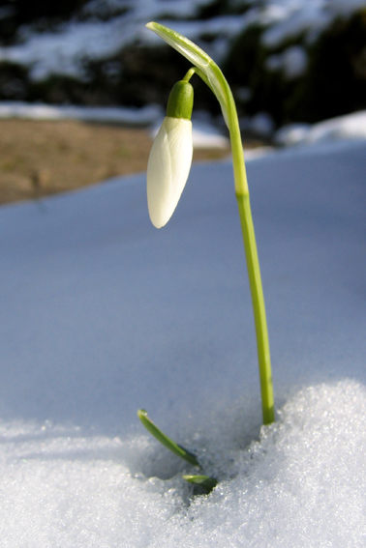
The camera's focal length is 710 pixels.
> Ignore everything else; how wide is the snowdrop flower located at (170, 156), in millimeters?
8 mm
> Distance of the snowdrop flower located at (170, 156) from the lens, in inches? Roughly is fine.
6 in
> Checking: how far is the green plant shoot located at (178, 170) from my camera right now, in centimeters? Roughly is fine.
15 cm
